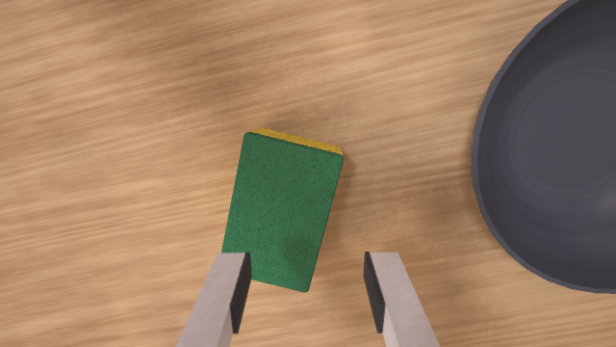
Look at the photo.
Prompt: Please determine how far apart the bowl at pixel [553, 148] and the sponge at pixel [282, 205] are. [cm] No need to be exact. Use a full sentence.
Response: The sponge at pixel [282, 205] lies at a distance from the bowl at pixel [553, 148] of about 18 centimetres.

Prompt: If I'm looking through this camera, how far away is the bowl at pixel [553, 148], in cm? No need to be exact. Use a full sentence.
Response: The camera is separated from the bowl at pixel [553, 148] by 21 centimetres.

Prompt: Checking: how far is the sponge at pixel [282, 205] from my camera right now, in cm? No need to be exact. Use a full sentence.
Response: Measured from the camera, the sponge at pixel [282, 205] is 19 centimetres away.

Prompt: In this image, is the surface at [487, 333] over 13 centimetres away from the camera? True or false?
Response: true

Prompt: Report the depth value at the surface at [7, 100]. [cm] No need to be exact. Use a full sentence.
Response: Along the camera's viewing axis, the surface at [7, 100] is 23 centimetres out.

